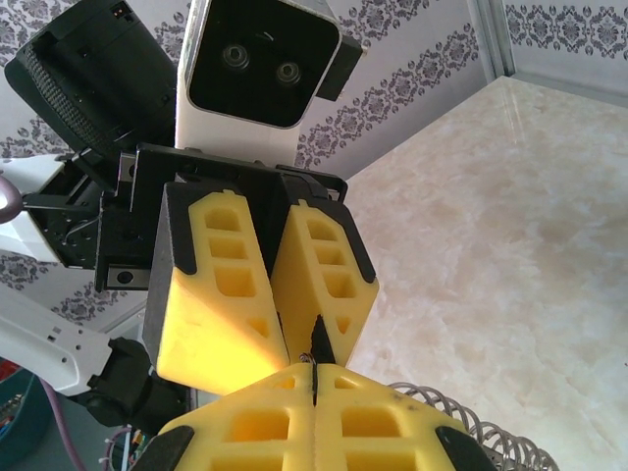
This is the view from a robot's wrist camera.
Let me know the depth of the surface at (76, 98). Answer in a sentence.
The surface at (76, 98) sits about 0.184 meters away.
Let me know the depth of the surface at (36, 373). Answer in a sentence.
The surface at (36, 373) sits about 0.407 meters away.
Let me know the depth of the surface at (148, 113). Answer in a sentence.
The surface at (148, 113) sits about 0.193 meters away.
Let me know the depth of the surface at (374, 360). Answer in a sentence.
The surface at (374, 360) sits about 0.442 meters away.
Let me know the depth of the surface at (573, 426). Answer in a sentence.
The surface at (573, 426) sits about 0.310 meters away.
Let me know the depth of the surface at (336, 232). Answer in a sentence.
The surface at (336, 232) sits about 0.140 meters away.
